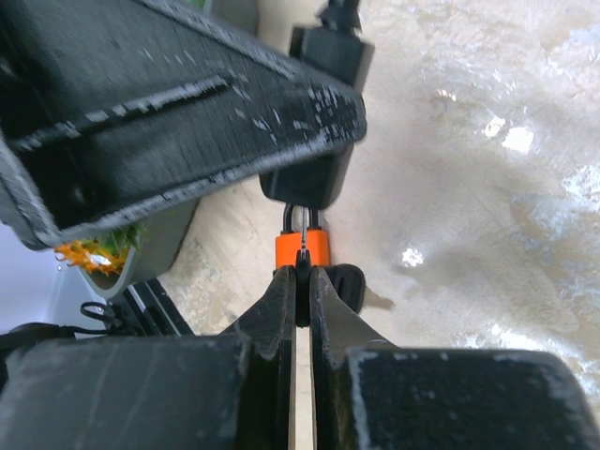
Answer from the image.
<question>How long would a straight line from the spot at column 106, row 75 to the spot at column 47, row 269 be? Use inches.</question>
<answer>roughly 26.0 in</answer>
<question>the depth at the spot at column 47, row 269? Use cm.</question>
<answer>roughly 61.0 cm</answer>
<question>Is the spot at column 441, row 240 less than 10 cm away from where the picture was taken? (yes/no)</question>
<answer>no</answer>
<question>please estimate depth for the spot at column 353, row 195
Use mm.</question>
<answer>roughly 257 mm</answer>
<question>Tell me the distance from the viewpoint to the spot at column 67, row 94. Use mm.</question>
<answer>roughly 86 mm</answer>
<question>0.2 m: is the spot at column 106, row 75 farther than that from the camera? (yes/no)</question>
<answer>no</answer>
